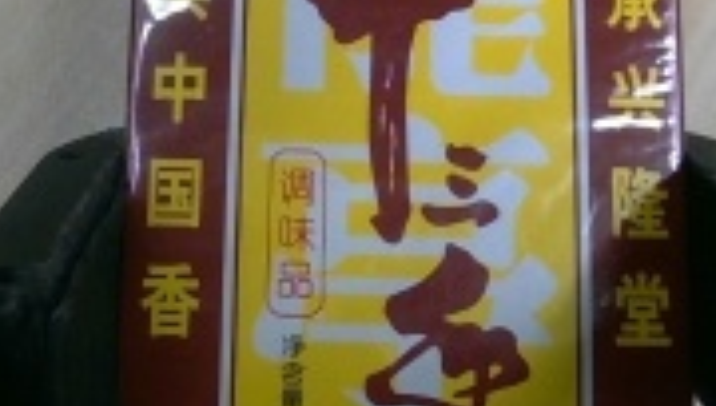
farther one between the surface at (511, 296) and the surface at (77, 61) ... the surface at (77, 61)
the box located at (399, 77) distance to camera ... 8.3 cm
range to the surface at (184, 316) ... 8.0 cm
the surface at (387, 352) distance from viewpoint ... 7.9 cm
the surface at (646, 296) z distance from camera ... 8.1 cm
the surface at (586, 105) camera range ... 8.3 cm
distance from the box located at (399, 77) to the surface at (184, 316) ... 3.0 cm
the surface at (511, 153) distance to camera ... 8.2 cm
